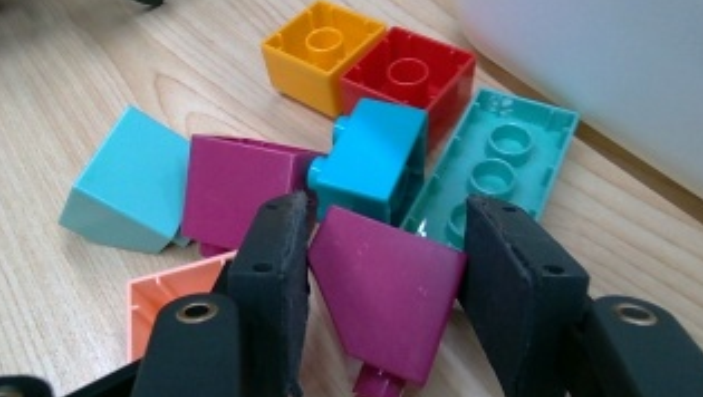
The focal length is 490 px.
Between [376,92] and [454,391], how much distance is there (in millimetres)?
85

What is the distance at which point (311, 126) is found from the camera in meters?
0.174

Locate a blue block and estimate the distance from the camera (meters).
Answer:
(373,159), 0.121 meters

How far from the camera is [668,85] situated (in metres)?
0.120

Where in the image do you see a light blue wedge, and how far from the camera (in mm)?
(126,179), 133 mm

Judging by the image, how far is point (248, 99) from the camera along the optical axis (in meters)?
0.186

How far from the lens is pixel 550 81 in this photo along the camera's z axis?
15.2 cm

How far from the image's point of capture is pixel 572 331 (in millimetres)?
72

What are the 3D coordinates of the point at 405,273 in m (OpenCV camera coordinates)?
(0.010, 0.014, 0.090)

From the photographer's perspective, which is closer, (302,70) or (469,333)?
(469,333)

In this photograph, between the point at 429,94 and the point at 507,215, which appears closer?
the point at 507,215

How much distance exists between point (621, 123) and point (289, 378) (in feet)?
0.383

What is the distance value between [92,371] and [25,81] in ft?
0.472

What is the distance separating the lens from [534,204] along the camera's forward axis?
136 mm

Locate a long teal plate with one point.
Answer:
(498, 161)

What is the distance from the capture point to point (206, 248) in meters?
0.137

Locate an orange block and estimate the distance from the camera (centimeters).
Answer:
[322,52], 16.4 centimeters

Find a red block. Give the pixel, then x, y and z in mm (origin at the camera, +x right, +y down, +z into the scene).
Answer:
(409, 76), at (19, -39, 159)

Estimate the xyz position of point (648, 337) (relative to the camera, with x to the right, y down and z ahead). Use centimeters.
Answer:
(3.9, 1.8, 6.3)

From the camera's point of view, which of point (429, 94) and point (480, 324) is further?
point (429, 94)

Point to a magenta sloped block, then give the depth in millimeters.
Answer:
[389,291], 89 millimeters

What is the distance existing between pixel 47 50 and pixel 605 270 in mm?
240

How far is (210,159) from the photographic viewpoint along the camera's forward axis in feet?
0.425
